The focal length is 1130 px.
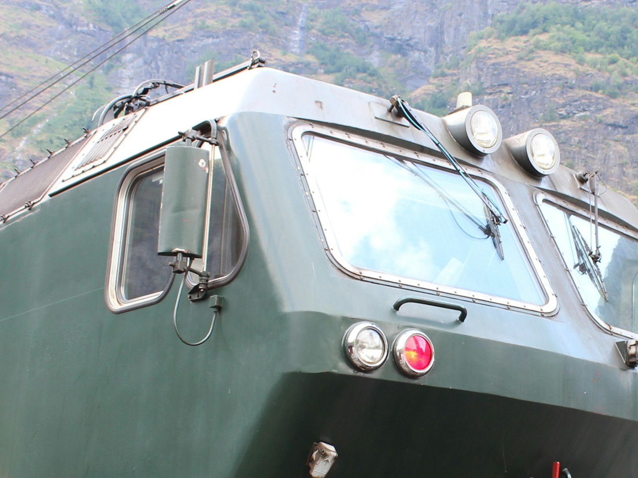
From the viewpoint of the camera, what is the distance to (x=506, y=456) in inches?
171

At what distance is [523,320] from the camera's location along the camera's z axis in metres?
4.45

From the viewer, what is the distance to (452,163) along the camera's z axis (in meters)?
4.93

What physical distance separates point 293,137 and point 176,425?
1205mm

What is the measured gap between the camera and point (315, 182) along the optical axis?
14.5 feet

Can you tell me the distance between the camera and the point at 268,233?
4.16 meters

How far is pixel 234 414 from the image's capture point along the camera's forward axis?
4006 millimetres

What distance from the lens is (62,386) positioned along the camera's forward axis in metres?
4.97

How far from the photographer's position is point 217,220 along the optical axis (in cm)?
436

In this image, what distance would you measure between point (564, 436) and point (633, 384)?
0.49 metres

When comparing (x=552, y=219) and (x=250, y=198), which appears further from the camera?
(x=552, y=219)

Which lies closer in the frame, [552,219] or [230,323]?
[230,323]

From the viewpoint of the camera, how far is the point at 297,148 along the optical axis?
4488 mm

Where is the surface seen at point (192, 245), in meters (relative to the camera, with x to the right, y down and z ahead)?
(-0.45, 0.03, 4.15)

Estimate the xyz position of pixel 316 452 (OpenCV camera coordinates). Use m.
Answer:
(-0.01, 0.75, 3.95)

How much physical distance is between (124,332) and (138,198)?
61 centimetres

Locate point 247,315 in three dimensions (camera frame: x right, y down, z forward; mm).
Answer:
(-250, 274, 4077)

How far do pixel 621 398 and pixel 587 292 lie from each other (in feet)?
1.94

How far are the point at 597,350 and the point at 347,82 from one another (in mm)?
65430

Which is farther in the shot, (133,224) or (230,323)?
(133,224)

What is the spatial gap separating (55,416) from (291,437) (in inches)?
57.7
